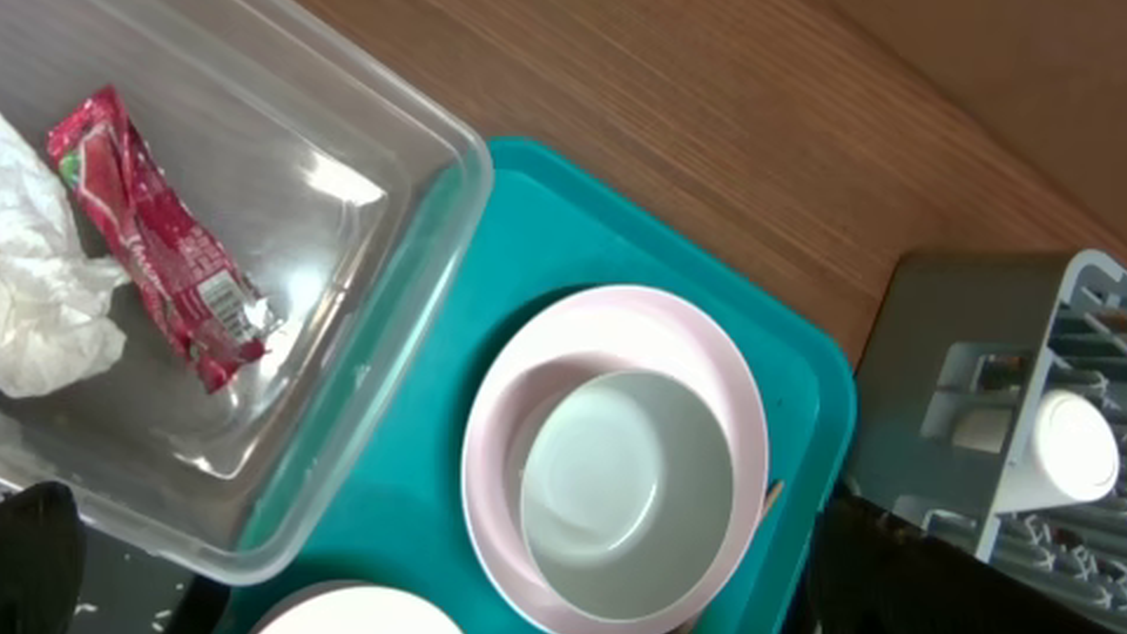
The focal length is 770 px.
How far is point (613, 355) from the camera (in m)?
0.420
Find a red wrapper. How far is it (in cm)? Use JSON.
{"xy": [200, 299], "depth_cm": 33.7}
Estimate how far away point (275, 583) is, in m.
0.355
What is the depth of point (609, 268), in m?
0.429
